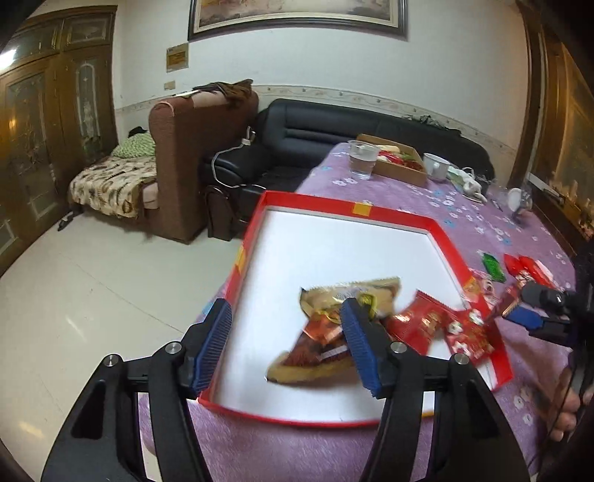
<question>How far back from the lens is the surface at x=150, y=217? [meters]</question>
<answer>1.36 meters</answer>
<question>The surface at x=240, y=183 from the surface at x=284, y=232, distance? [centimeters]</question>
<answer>102 centimeters</answer>
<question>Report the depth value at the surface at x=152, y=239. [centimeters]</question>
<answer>143 centimeters</answer>
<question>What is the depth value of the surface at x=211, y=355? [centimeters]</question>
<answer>8 centimeters</answer>
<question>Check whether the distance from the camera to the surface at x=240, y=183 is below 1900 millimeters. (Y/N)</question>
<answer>Y</answer>
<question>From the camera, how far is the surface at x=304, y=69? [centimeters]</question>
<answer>142 centimeters</answer>
